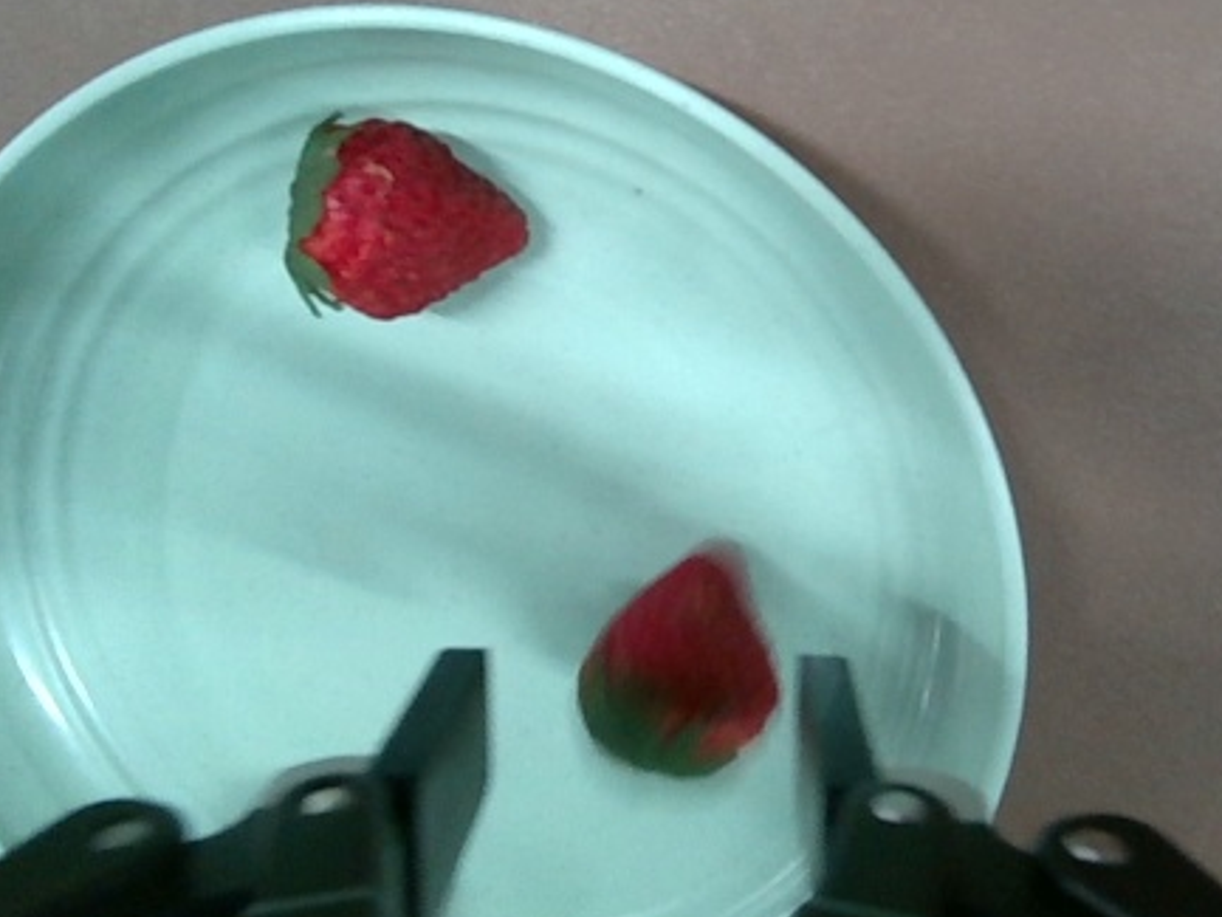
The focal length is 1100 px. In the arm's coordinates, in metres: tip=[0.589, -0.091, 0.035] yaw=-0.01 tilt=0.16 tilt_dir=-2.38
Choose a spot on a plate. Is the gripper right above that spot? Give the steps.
Plate: pixel (108, 500)
Spot straight below the gripper: (655, 703)
Gap right in the picture ≈ -0.106 m
Gap up in the picture ≈ 0.025 m
Picture right, in the arm's axes = (cos(yaw), sin(yaw)) = (cos(-0.01), sin(-0.01)) = (1.000, -0.010)
Picture up, in the arm's axes = (-sin(yaw), cos(yaw)) = (0.010, 1.000)
Move = gap right × picture right + gap up × picture up = -0.106 × (1.000, -0.010) + 0.025 × (0.010, 1.000) = (-0.106, 0.026) m
Target = tip + move = (0.589, -0.091) + (-0.106, 0.026) = (0.483, -0.065) m
Distance to move = √((-0.106)² + 0.026²) = 0.109 m
Lined up (within 0.02 m)? 0.109 ≥ 0.02, so no
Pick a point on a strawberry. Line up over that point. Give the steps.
Strawberry: pixel (681, 670)
Spot straight below the gripper: (655, 703)
Gap right in the picture ≈ 0.004 m
Gap up in the picture ≈ 0.005 m
Picture right, in the arm's axes = (cos(yaw), sin(yaw)) = (cos(-0.01), sin(-0.01)) = (1.000, -0.010)
Picture up, in the arm's axes = (-sin(yaw), cos(yaw)) = (0.010, 1.000)
Move = gap right × picture right + gap up × picture up = 0.004 × (1.000, -0.010) + 0.005 × (0.010, 1.000) = (0.004, 0.005) m
Target = tip + move = (0.589, -0.091) + (0.004, 0.005) = (0.593, -0.086) m
Distance to move = √(0.004² + 0.005²) = 0.006 m
Lined up to begin with (within 0.02 m)? 0.006 < 0.02, so yes
